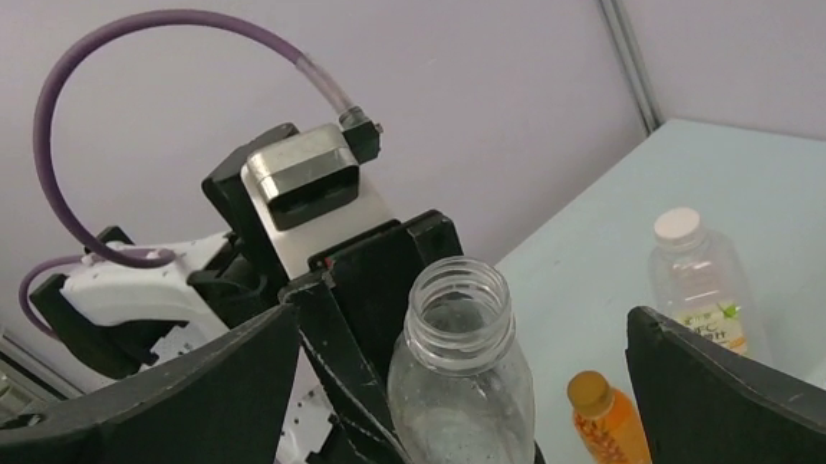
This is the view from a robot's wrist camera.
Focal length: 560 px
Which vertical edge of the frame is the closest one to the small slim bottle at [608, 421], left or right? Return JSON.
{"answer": "right"}
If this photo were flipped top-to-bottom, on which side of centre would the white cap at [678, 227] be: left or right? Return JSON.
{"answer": "right"}
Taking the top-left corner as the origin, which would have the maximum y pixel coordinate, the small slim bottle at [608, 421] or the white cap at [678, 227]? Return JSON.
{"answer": "the small slim bottle"}
